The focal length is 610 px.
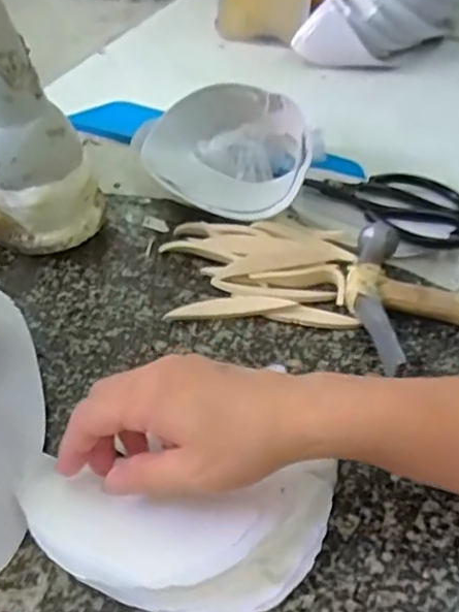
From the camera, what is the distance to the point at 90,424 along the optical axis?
11.08 inches

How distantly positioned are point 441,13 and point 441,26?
0.57 inches

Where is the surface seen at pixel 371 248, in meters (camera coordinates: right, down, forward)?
(0.102, -0.041, 0.440)

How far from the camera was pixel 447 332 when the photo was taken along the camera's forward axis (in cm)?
41.4

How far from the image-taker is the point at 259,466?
26.1cm

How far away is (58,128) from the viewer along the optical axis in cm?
40.8

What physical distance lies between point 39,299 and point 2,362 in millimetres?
87

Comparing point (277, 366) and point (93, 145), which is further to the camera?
point (93, 145)

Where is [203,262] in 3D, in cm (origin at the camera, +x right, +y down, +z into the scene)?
(-1.9, -3.2, 44.8)

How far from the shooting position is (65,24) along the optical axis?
0.833 m

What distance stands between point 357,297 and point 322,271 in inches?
1.44

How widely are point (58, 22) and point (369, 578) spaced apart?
80.5 cm

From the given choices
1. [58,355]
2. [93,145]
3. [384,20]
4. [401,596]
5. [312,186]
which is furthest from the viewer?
[384,20]

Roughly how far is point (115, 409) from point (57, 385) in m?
0.107

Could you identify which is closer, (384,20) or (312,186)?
(312,186)

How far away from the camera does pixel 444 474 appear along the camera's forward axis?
280 mm

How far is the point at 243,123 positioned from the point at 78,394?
288 mm

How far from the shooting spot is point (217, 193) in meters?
0.454

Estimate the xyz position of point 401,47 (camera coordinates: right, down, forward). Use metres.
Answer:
(0.214, -0.320, 0.761)

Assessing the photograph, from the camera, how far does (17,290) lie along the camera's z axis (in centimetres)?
42.2

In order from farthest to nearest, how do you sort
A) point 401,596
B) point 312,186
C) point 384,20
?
point 384,20
point 312,186
point 401,596

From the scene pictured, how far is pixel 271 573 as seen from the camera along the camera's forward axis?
286 mm

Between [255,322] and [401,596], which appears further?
[255,322]
